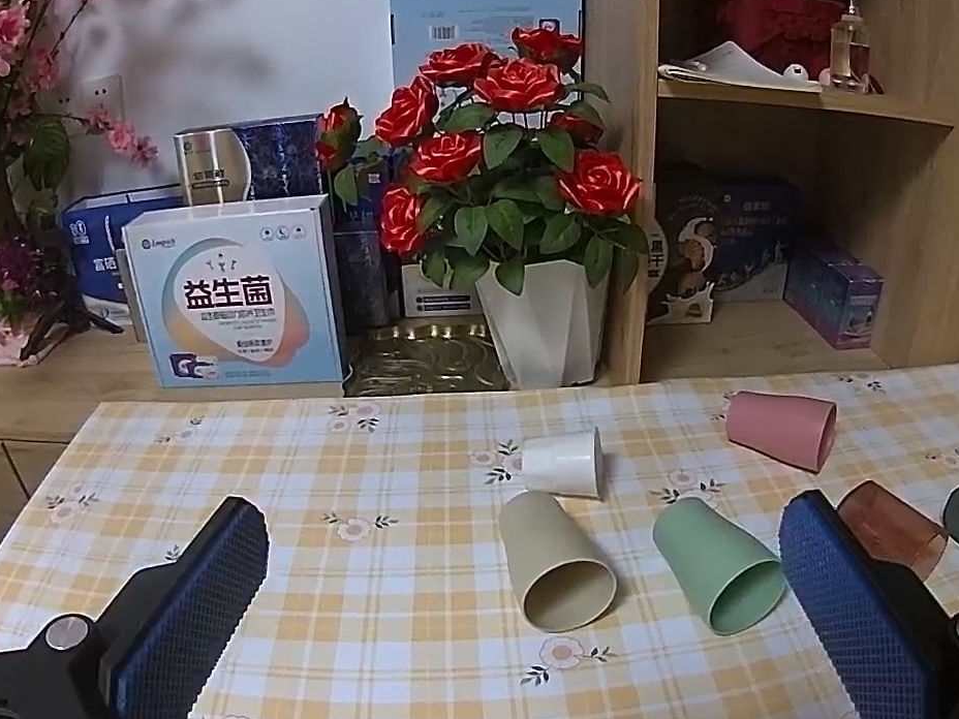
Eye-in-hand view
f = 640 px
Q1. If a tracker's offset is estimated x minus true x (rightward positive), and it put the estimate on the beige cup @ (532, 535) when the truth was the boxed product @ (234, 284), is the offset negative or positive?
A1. positive

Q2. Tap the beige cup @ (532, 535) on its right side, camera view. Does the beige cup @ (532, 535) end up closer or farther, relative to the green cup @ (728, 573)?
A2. farther

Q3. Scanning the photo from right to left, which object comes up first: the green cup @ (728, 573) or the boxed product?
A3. the green cup

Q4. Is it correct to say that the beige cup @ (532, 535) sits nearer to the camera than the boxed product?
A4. yes

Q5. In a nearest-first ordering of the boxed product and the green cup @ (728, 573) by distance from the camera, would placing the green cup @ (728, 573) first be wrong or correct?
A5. correct

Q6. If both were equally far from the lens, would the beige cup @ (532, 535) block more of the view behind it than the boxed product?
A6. no

